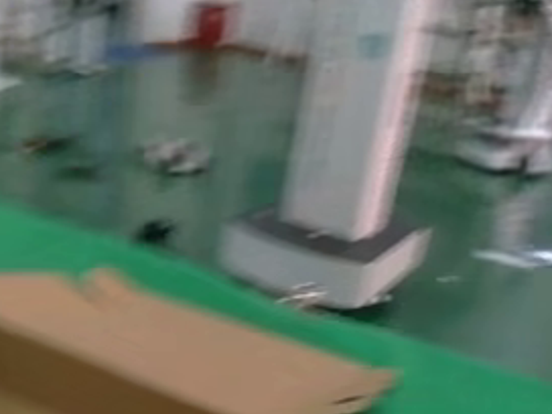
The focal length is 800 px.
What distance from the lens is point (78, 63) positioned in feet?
19.08

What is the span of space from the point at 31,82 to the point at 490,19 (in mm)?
3176

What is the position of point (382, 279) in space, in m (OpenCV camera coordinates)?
(0.356, 0.244, 2.659)

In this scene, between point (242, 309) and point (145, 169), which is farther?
point (145, 169)

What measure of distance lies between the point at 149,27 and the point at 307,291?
421.5 centimetres

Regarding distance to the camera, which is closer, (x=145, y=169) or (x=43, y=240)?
(x=43, y=240)

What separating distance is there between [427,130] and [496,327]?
3.11m

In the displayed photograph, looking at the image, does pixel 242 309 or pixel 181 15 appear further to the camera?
pixel 181 15

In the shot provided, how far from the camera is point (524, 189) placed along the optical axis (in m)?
5.09

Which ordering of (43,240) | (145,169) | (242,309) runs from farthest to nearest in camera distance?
(145,169), (43,240), (242,309)

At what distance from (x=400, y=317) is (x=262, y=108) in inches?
140.26

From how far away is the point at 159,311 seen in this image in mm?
727

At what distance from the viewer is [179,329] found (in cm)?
69.4

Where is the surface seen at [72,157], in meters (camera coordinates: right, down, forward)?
(-1.070, -0.253, 4.235)

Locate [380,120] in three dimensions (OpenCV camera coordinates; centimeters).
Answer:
(32.9, -26.6, 256.2)

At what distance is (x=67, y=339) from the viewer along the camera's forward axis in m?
0.57

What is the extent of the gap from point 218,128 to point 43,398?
4.84 metres

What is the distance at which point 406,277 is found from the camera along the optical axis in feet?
10.60

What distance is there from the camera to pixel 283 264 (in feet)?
8.30

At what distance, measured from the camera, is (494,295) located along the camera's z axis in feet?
10.52

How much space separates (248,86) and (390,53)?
438.5cm

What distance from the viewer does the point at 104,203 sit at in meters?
3.59

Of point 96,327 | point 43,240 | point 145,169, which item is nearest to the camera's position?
point 96,327
